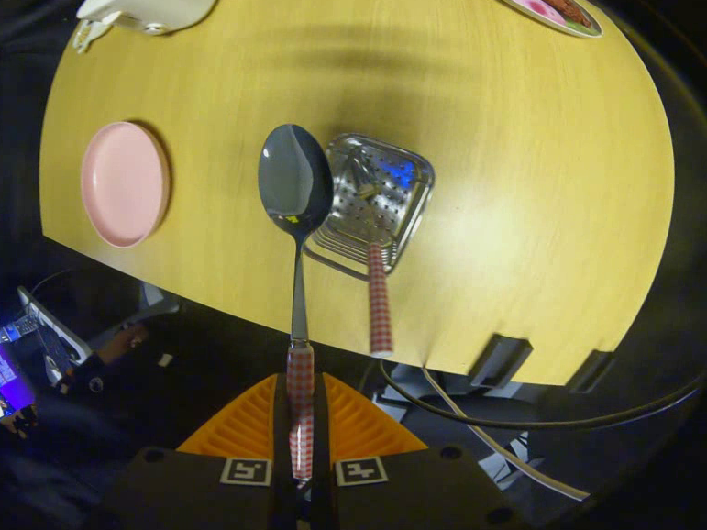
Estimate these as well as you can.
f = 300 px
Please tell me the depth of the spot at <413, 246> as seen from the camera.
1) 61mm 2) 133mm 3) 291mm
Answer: 3
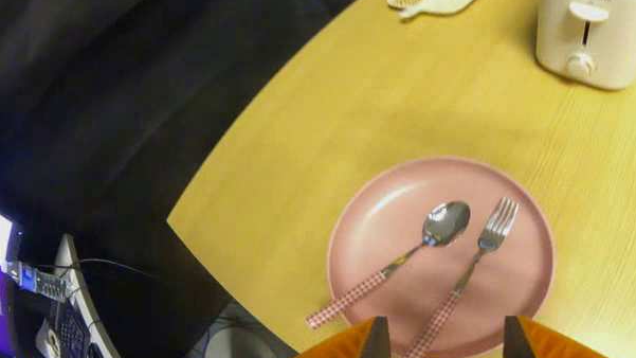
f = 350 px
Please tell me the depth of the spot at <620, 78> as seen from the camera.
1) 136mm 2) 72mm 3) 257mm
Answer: 3
